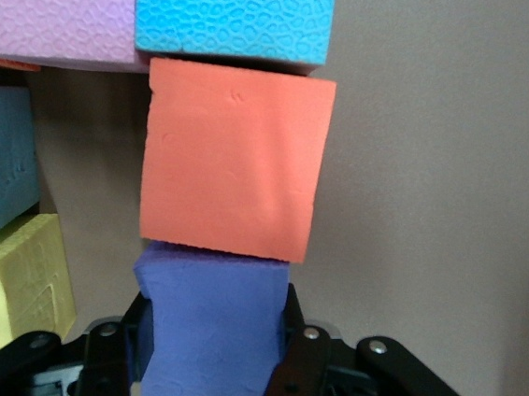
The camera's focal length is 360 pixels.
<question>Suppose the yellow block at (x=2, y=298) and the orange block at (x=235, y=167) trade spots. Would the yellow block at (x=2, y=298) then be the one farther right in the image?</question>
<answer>yes</answer>
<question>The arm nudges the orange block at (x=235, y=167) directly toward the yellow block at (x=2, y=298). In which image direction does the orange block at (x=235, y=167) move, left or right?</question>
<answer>left</answer>
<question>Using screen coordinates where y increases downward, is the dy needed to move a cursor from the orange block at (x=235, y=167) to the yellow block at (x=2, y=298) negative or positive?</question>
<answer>positive</answer>
